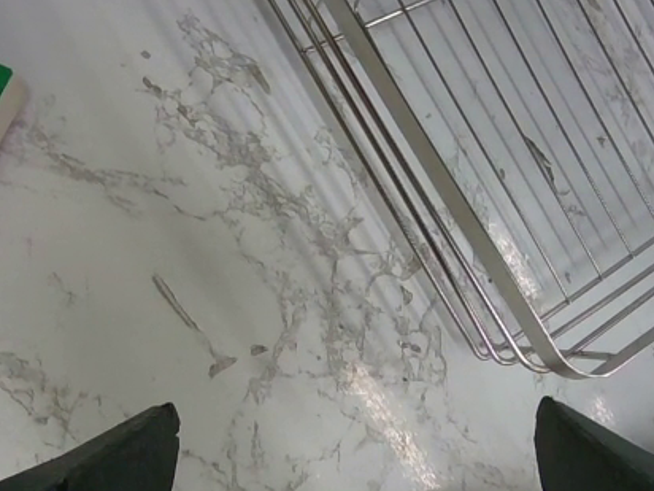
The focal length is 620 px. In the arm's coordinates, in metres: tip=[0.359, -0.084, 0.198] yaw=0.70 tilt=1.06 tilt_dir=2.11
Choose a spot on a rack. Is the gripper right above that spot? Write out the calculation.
Rack: pixel (591, 139)
Where the gripper would land: (263, 428)
Gap right in the image ≈ 0.215 m
Gap up in the image ≈ 0.194 m
Image right, in the arm's axes = (cos(yaw), sin(yaw)) = (cos(0.70), sin(0.70)) = (0.765, 0.644)
Image up, in the arm's axes = (-sin(yaw), cos(yaw)) = (-0.644, 0.765)
Move = gap right · image right + gap up · image up = 0.215 · (0.765, 0.644) + 0.194 · (-0.644, 0.765) = (0.040, 0.287) m
Target = tip + move = (0.359, -0.084) + (0.040, 0.287) = (0.399, 0.203) m
Length of the move = √(0.040² + 0.287²) = 0.290 m
Lined up (within 0.02 m)? 0.290 ≥ 0.02, so no
